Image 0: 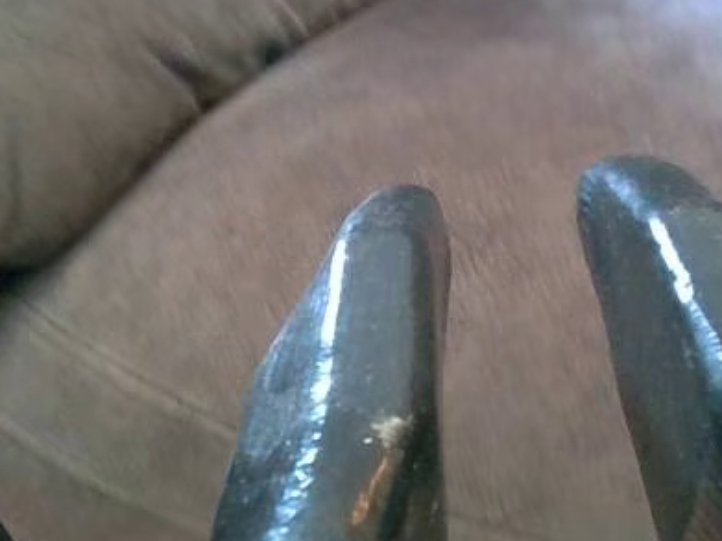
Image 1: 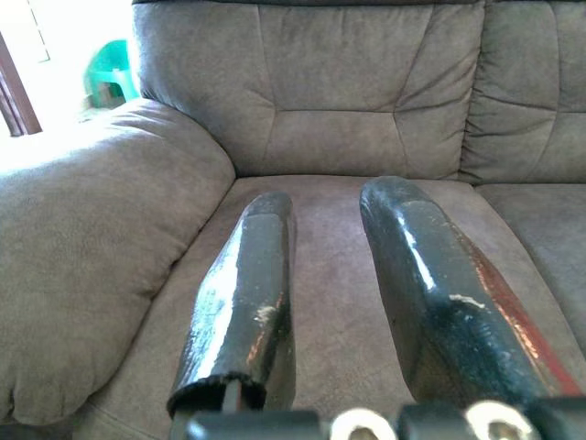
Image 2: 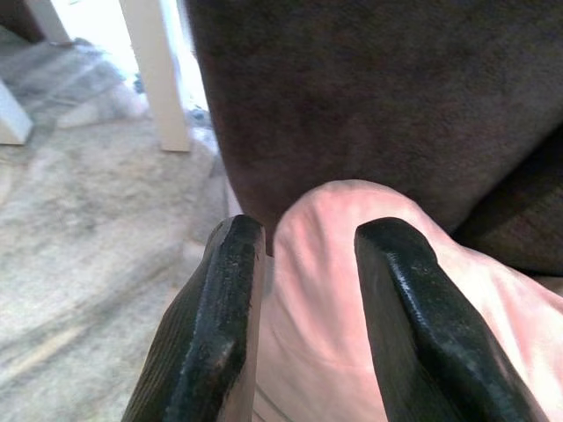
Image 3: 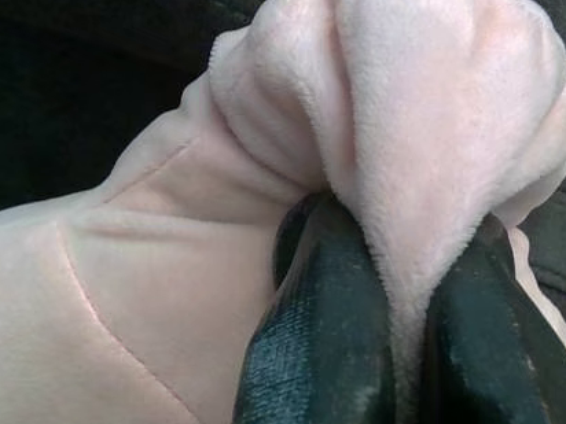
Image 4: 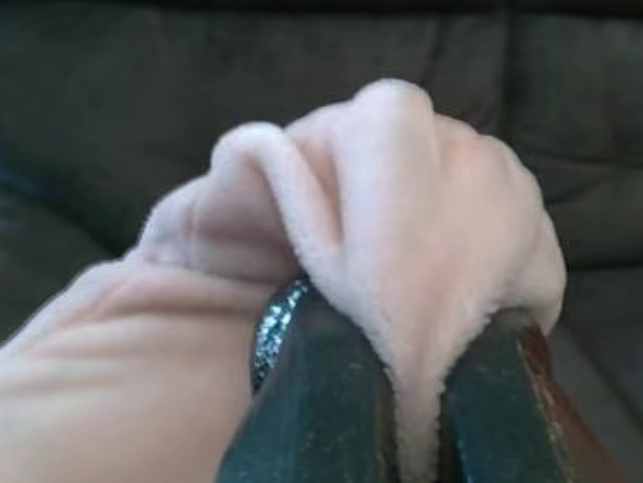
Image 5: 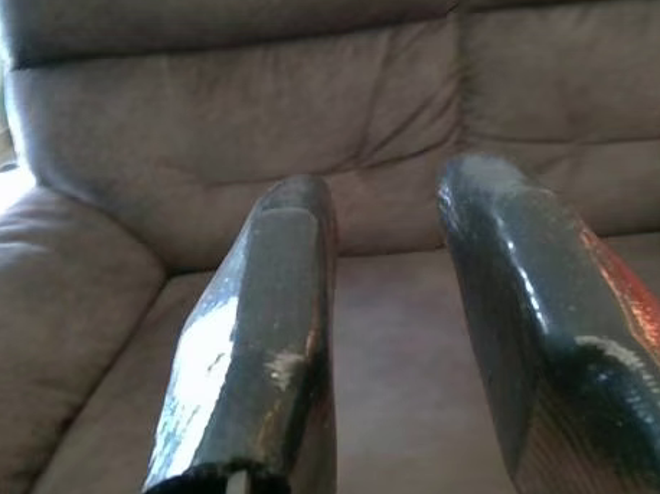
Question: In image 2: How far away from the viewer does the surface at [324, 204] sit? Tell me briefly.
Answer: Roughly 8.3 in from the viewpoint.

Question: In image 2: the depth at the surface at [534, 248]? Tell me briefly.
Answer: Roughly 9.6 in from the viewpoint.

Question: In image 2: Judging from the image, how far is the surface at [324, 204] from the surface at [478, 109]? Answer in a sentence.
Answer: It comes to 3.9 in.

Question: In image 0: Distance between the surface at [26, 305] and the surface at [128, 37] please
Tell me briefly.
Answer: roughly 4.4 in

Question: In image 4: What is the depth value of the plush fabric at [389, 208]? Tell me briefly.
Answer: 3.2 in.

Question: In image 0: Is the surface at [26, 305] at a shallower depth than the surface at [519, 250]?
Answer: no

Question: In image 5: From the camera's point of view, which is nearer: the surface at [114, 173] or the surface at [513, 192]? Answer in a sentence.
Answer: Pretty sure it's the surface at [513, 192].

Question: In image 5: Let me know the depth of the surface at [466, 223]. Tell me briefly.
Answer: Estimated at 3.2 in.

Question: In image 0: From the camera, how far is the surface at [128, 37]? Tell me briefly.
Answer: Close to 12.0 in.

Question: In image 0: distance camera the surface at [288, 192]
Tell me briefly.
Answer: 11.2 in, roughly.

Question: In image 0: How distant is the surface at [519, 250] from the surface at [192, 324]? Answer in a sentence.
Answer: They're about 4.5 in apart.

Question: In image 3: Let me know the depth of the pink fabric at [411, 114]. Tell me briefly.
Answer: 2.7 in.

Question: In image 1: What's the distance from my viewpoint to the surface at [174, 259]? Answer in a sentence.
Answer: That's 18.7 in.

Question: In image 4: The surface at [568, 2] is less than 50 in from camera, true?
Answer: yes

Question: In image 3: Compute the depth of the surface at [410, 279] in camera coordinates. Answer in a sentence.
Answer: That's 2.5 in.

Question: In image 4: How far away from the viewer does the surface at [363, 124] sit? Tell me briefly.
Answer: 3.8 in.

